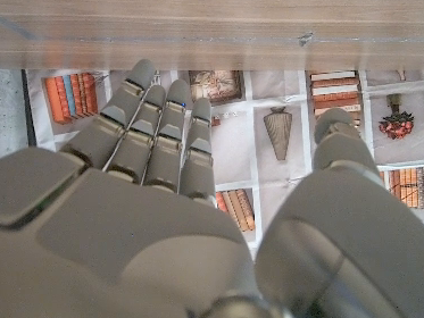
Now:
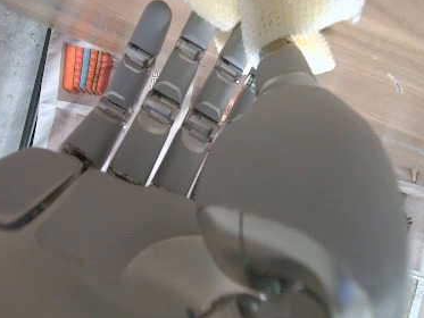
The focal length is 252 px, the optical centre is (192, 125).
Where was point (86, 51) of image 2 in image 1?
[66, 78]
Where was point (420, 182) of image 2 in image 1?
[408, 78]
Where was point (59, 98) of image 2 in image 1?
[55, 132]
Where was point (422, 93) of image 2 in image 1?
out of view
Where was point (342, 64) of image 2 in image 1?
out of view
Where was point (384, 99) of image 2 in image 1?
out of view
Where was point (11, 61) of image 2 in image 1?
out of view
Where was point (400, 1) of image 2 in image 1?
out of view
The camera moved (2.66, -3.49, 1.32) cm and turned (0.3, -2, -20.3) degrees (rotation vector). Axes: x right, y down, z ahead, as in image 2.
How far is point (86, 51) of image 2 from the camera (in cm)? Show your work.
Same point in image 1: (66, 78)
Lens distortion: small, but non-square pixels can throw off triangulation
Depth by eye ≈ 63.8 cm
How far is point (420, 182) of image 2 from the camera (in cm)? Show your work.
Same point in image 1: (408, 78)
Lens distortion: small, but non-square pixels can throw off triangulation
Depth by eye ≈ 65.1 cm
